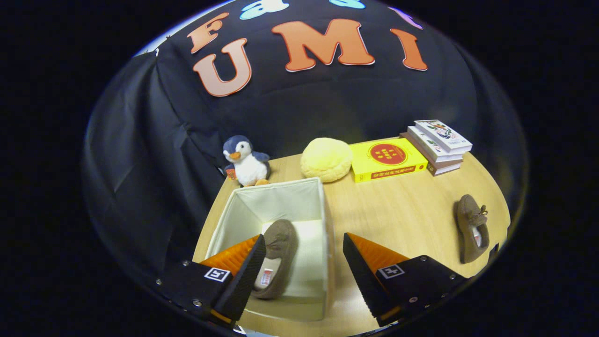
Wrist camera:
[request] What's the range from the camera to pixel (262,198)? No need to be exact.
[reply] roughly 325mm
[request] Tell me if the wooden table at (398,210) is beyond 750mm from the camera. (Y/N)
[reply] N
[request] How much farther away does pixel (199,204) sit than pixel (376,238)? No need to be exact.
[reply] roughly 457mm
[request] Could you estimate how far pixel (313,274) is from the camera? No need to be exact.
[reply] roughly 263mm
